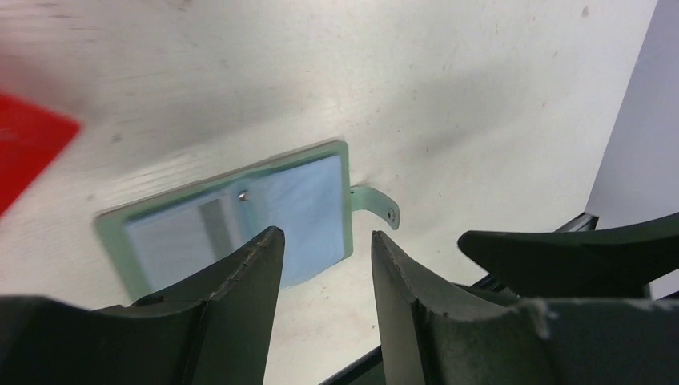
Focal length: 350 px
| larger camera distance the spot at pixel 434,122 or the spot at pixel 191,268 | The spot at pixel 434,122 |
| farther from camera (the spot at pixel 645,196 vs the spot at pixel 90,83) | The spot at pixel 645,196 |
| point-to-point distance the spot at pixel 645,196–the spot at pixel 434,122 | 48.3 cm |
